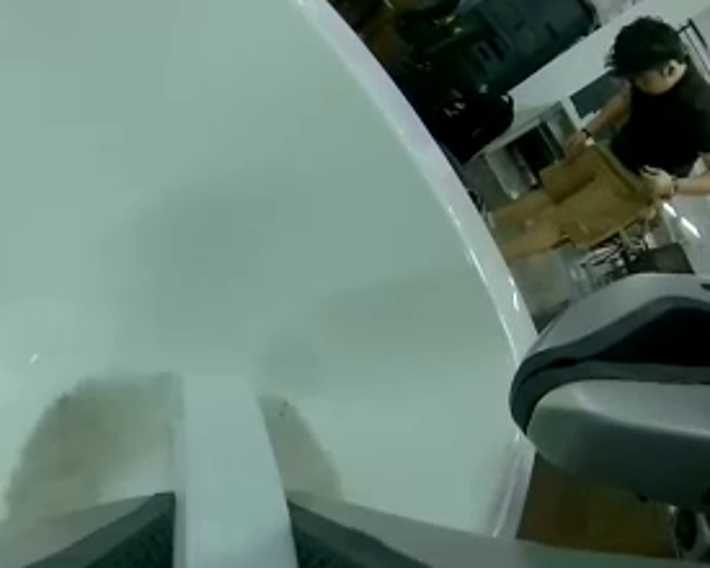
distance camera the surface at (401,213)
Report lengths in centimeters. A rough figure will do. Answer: It's 24 centimeters away.
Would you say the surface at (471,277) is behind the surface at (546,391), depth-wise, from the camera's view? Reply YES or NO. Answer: YES
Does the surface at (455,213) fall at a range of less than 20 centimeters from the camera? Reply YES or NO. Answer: NO
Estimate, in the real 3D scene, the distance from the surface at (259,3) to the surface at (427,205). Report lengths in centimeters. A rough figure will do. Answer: Roughly 17 centimeters.
